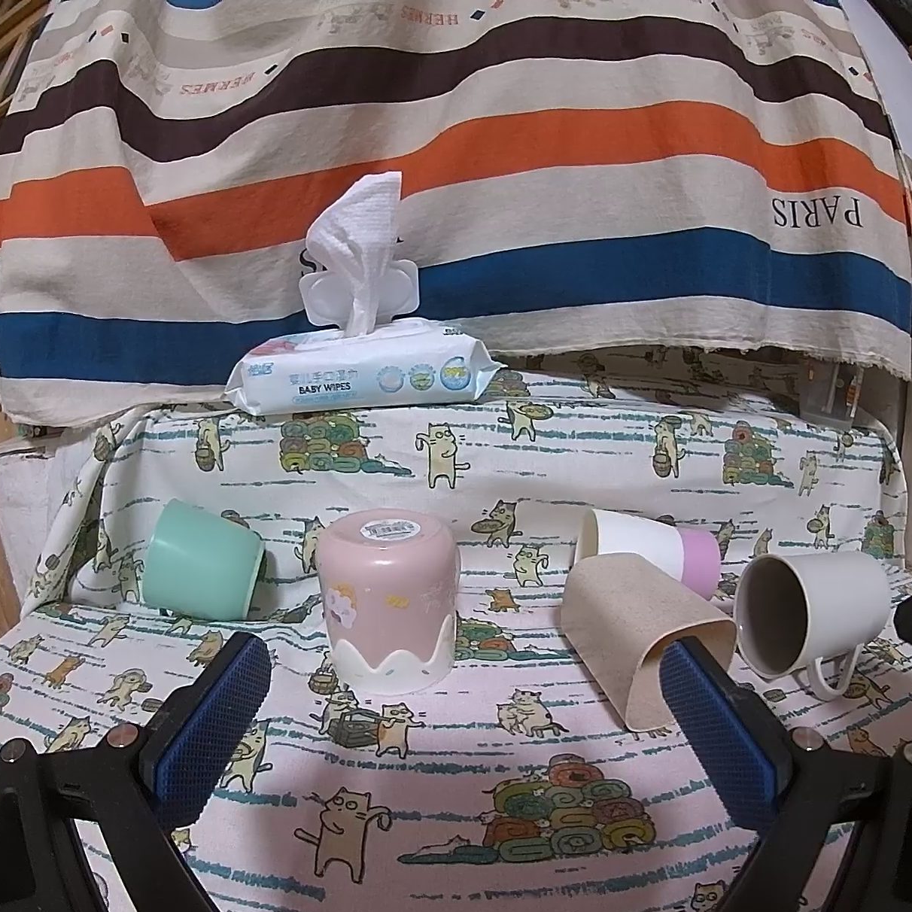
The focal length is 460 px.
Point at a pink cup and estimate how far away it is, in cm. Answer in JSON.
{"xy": [387, 565], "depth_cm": 23.6}
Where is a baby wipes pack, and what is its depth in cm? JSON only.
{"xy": [411, 361], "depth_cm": 34.1}
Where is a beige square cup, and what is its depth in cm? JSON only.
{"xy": [624, 609], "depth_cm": 23.5}
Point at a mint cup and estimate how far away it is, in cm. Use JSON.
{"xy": [202, 562], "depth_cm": 30.9}
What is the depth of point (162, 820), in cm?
5.1
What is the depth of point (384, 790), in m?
0.186
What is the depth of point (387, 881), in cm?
13.7
